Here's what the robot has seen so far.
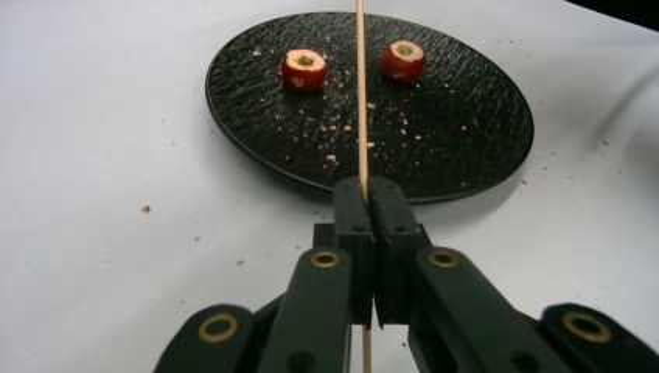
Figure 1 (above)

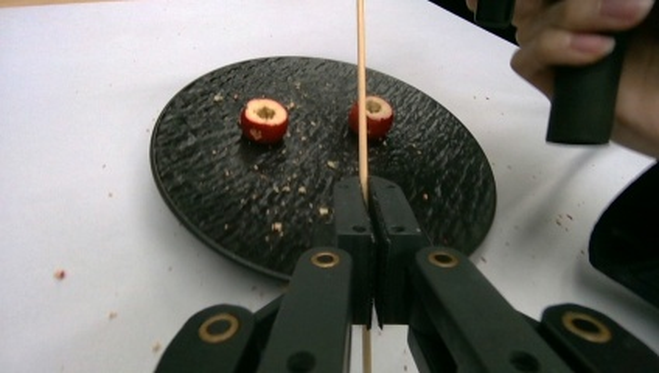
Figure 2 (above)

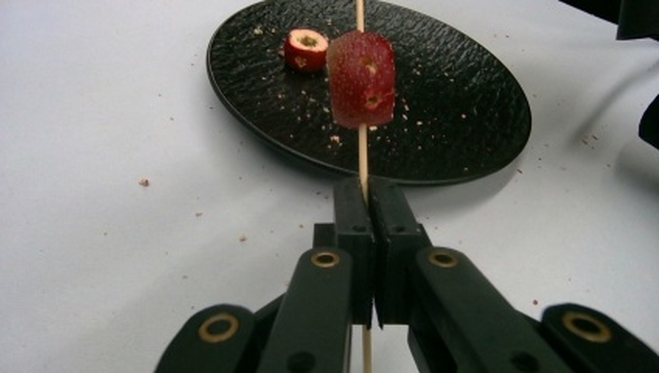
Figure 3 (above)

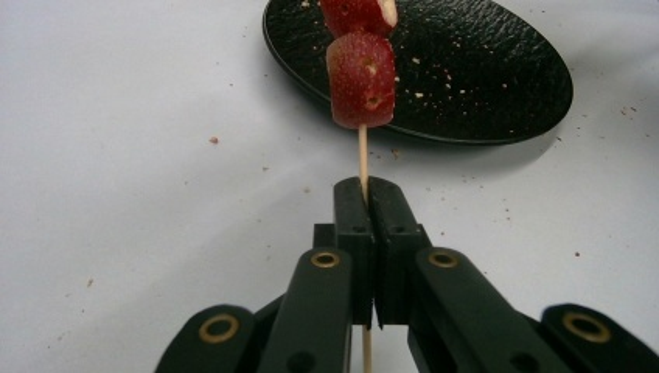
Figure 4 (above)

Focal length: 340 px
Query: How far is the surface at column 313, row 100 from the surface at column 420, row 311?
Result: 0.159m.
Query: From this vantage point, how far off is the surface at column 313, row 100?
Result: 0.206m.
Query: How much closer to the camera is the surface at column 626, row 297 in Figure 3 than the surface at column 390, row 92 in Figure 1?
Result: 0.078m.
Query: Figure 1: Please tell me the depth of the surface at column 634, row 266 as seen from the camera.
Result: 0.170m.
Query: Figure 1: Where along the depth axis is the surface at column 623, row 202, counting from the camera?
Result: 0.200m.
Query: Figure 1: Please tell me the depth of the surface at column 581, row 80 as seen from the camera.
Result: 0.300m.
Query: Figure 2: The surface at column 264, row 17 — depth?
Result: 0.381m.
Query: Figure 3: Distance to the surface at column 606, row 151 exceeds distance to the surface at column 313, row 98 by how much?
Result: 0.032m.
